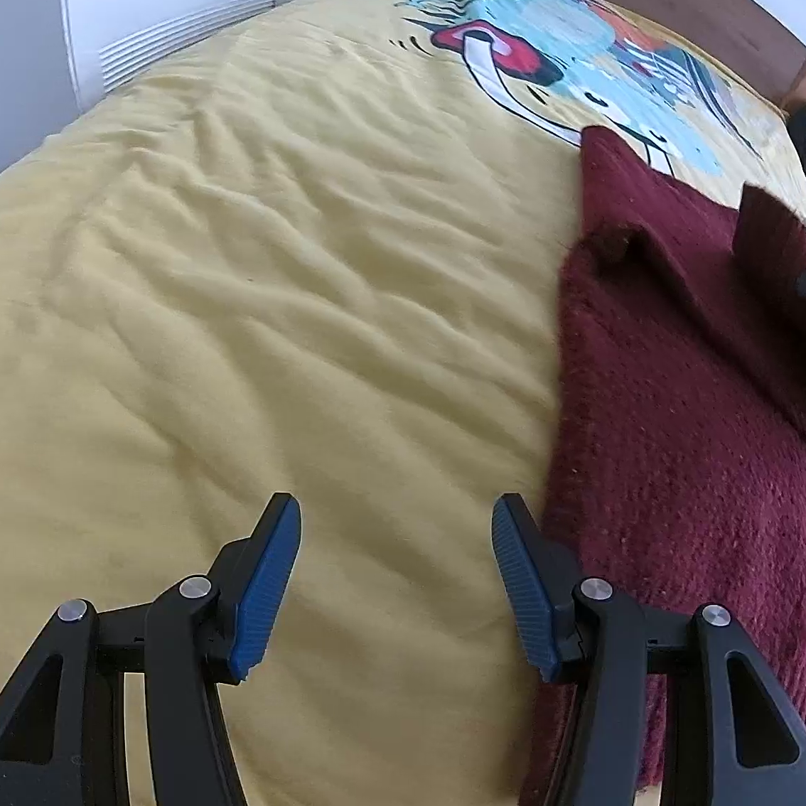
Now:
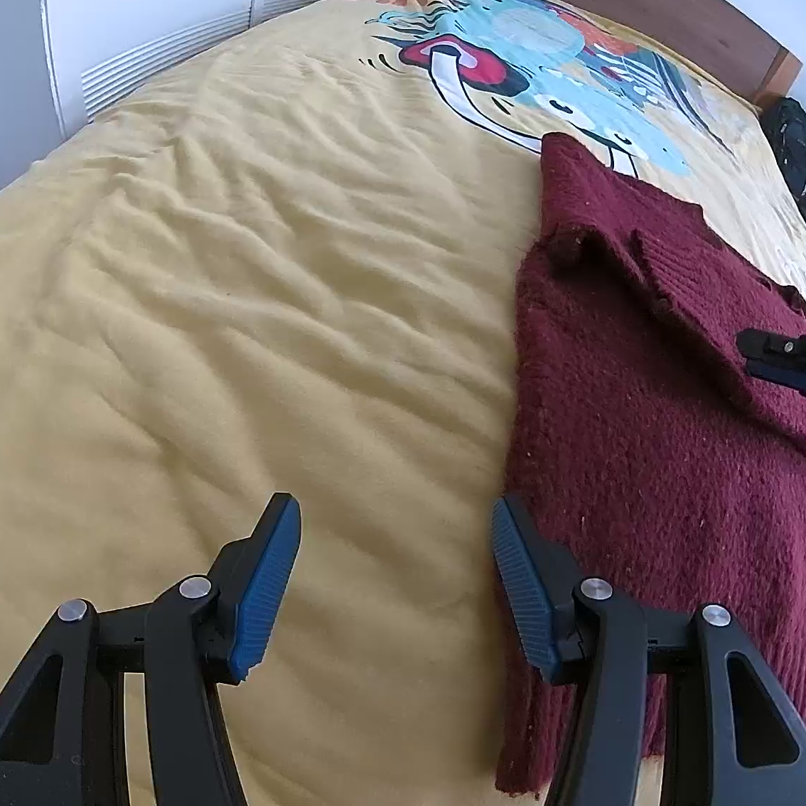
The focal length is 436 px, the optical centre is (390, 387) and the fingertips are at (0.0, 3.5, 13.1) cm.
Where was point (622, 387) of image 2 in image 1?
[666, 398]
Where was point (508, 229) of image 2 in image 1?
[549, 222]
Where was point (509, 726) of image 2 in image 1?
[537, 753]
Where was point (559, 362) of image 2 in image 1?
[606, 370]
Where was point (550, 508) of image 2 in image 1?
[593, 527]
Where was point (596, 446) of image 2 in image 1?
[640, 461]
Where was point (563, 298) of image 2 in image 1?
[608, 299]
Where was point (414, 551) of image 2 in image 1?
[449, 571]
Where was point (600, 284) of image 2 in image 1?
[643, 286]
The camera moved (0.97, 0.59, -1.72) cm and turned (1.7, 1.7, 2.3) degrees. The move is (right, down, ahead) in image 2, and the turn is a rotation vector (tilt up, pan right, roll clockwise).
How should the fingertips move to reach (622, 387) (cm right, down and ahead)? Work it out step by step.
In image 1: (666, 398)
Lens distortion: too large to triangulate
Depth by eye ≈ 21.6 cm
Right of the camera ≈ 12.8 cm
Down from the camera ≈ 0.0 cm
Offset = (right, down, depth) - fingertips = (12.8, 0.0, 21.6) - (0.0, 3.5, 13.1) = (12.8, -3.5, 8.5) cm
Between the fingers? no
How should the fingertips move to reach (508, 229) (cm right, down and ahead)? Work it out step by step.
In image 1: (549, 222)
Lens distortion: too large to triangulate
Depth by eye ≈ 27.8 cm
Right of the camera ≈ 8.1 cm
Down from the camera ≈ -10.9 cm
Offset = (right, down, depth) - fingertips = (8.1, -10.9, 27.8) - (0.0, 3.5, 13.1) = (8.1, -14.4, 14.7) cm
Between the fingers? no
